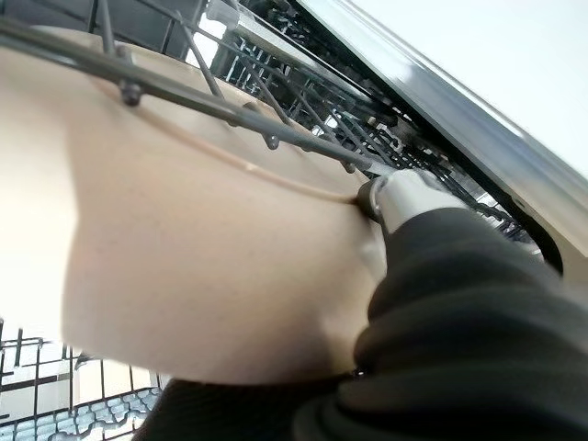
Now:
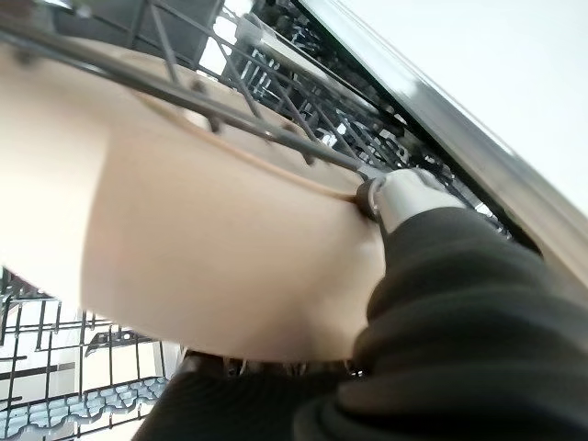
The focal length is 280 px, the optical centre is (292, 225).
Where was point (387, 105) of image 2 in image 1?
[383, 96]
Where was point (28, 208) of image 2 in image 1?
out of view
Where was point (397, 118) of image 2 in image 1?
[393, 108]
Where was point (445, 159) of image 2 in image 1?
[444, 148]
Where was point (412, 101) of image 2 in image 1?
[408, 87]
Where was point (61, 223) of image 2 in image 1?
out of view
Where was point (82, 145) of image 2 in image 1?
out of view
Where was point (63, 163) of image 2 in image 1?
out of view
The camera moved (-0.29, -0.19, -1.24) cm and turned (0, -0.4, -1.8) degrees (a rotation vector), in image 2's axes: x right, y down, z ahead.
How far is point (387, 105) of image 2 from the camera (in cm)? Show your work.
Match in image 1: (383, 96)
Lens distortion: small
Without the rotation = (383, 96) rotated by (0, 0.4, 1.8) degrees = (389, 99)
Shift in y = 99 − 105 = -6 px, too small to triangulate
Depth by eye ≈ 24.7 cm
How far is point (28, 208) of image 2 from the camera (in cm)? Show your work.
Match in image 1: out of view, so can't triangulate
Depth by eye ≈ 7.2 cm
